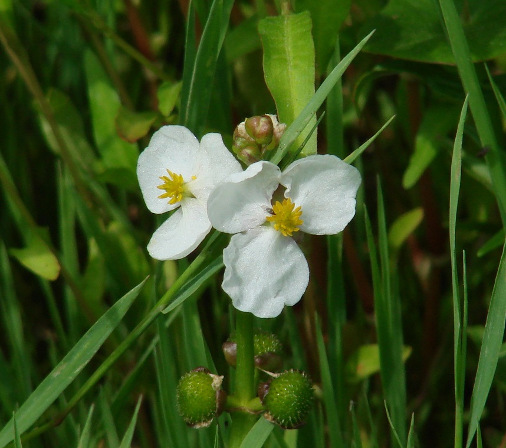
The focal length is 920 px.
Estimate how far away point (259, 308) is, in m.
0.179
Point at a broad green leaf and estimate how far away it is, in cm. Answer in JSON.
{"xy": [290, 68], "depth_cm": 20.3}
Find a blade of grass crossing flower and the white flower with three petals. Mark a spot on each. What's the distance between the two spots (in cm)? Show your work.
Blade of grass crossing flower: at (315, 102), depth ≈ 19.1 cm
White flower with three petals: at (275, 225), depth ≈ 18.3 cm
Difference in the image plane ≈ 2.7 cm
Depth difference = 19.1 − 18.3 = 0.8 cm
Total distance = √(difference in the image plane² + depth difference²) = √(2.7² + 0.8²) = 2.8 cm
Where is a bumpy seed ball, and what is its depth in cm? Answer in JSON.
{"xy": [287, 398], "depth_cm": 18.8}
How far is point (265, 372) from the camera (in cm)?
20.0
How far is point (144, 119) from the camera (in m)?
0.244
